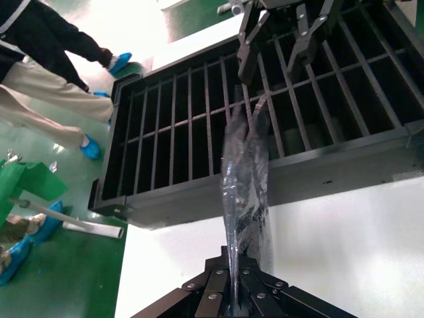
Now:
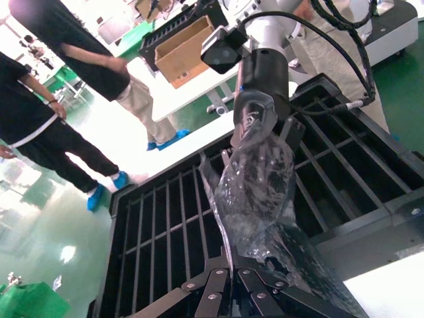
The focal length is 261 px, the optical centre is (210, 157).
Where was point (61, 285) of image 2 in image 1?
[56, 170]
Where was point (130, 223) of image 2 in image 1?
[133, 114]
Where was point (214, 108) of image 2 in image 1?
[228, 8]
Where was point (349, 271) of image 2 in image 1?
[343, 185]
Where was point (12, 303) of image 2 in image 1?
[13, 176]
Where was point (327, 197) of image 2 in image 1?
[340, 115]
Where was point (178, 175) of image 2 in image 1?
[187, 71]
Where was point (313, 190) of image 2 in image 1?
[327, 105]
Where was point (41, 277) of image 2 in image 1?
[37, 160]
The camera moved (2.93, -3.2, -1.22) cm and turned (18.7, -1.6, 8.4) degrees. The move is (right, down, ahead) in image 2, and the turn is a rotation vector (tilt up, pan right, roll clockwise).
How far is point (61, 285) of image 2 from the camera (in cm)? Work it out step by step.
Same point in image 1: (56, 170)
Lens distortion: small
Corrected for the turn = (56, 170) rotated by (-18.7, 1.6, -8.4) degrees = (63, 283)
Shift in x = 63 - 61 = 2 px, too small to triangulate
Depth by eye ≈ 203.3 cm
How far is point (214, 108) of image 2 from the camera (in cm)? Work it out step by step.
Same point in image 1: (228, 8)
Lens distortion: small
Corrected for the turn = (228, 8) rotated by (-18.7, 1.6, -8.4) degrees = (219, 104)
Shift in x = 219 - 214 = 5 px, too small to triangulate
Depth by eye ≈ 248.1 cm
